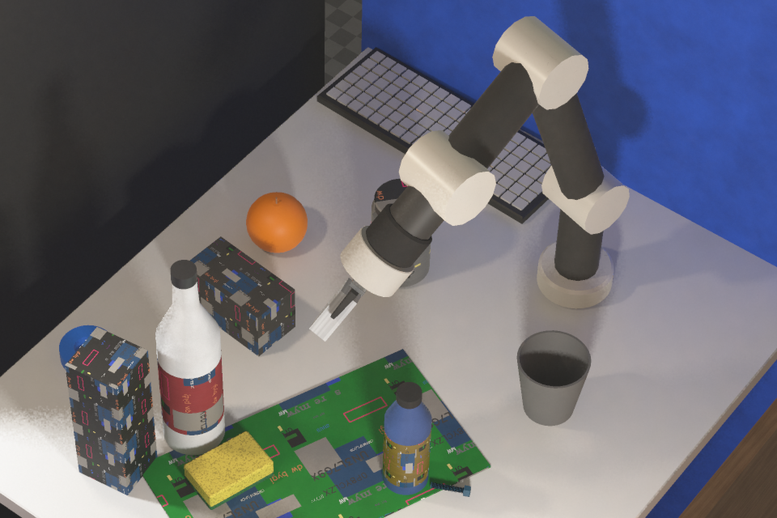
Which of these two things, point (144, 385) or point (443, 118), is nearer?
point (144, 385)

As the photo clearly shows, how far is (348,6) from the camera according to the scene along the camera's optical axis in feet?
15.44

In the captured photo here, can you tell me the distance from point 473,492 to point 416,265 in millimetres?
336

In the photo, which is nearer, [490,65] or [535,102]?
[535,102]

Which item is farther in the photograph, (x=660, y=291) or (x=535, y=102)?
(x=660, y=291)

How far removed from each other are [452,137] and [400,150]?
1.902 ft

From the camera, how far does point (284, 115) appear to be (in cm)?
343.8

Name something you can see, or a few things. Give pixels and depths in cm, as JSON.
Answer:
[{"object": "block", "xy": [324, 318], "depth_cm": 269.6}, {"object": "bolt", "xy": [452, 488], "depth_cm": 282.0}]

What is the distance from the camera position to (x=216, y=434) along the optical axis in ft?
9.34

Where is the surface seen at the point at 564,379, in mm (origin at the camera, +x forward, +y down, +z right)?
(2920, 150, 220)

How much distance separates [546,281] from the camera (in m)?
3.01

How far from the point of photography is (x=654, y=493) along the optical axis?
283.6 cm

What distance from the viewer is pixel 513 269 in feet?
10.07

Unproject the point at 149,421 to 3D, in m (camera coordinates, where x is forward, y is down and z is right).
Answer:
(2.786, 0.193, -0.285)

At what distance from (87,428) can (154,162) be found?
1.791 feet

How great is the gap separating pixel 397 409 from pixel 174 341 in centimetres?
27.1

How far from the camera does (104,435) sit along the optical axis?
2.75 metres

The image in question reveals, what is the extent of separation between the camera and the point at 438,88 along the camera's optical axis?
3.27m
